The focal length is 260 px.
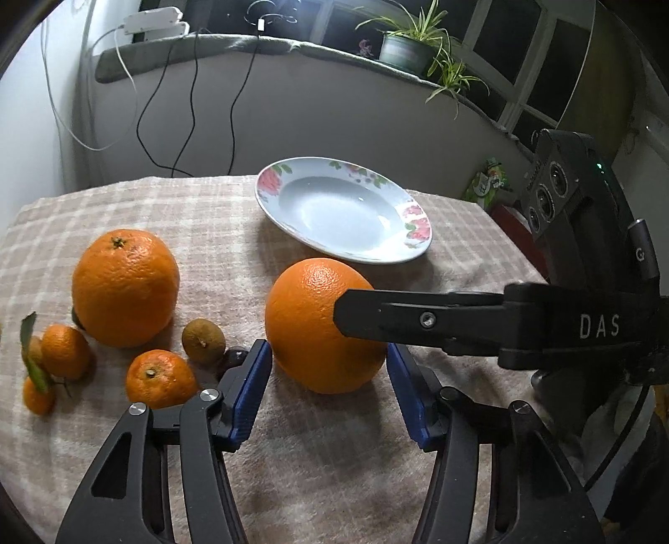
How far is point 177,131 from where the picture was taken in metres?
0.394

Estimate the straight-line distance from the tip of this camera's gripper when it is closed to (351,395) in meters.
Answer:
0.041

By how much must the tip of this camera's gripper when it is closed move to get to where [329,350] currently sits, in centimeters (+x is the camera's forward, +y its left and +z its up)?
(-2.0, 0.0, 0.3)

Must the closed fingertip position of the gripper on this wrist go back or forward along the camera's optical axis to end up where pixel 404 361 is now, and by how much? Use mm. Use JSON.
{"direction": "back", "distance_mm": 31}

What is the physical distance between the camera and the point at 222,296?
17.1 centimetres

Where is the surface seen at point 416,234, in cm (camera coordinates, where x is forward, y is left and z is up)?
(24.2, -8.5, 4.3)

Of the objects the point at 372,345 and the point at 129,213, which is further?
the point at 129,213

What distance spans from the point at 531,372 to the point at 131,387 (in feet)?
1.044

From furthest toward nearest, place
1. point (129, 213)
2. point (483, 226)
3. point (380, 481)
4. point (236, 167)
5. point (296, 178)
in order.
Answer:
1. point (236, 167)
2. point (483, 226)
3. point (296, 178)
4. point (129, 213)
5. point (380, 481)

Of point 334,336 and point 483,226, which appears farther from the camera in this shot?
point 483,226

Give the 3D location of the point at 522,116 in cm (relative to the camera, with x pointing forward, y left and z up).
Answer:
(132.8, -155.4, 131.0)

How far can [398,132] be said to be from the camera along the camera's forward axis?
589 millimetres

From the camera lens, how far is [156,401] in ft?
0.287

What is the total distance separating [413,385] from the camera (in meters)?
0.085

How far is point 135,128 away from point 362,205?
493mm

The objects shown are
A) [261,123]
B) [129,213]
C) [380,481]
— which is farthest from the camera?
[261,123]

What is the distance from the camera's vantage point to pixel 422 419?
0.235 ft

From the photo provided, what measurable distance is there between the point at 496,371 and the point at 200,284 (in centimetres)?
25.3

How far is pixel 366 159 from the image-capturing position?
2.078 ft

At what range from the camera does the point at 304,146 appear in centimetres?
55.2

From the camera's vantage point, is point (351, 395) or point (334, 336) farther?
point (351, 395)

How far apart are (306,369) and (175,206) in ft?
0.701

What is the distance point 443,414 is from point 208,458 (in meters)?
0.074

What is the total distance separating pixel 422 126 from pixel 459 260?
50.9 cm

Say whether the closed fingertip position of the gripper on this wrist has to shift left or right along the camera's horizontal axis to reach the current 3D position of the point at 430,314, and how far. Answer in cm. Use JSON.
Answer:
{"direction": "right", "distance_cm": 3.2}

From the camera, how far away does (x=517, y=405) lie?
65 millimetres

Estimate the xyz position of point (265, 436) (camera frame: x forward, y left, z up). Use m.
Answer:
(0.115, 0.034, -0.084)
